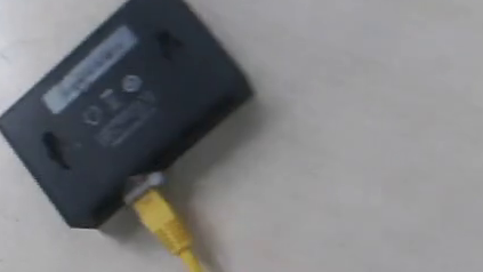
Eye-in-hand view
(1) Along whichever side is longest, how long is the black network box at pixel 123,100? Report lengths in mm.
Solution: 84 mm
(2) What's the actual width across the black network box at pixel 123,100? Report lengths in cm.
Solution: 5.5 cm
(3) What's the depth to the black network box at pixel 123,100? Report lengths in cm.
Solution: 20.3 cm
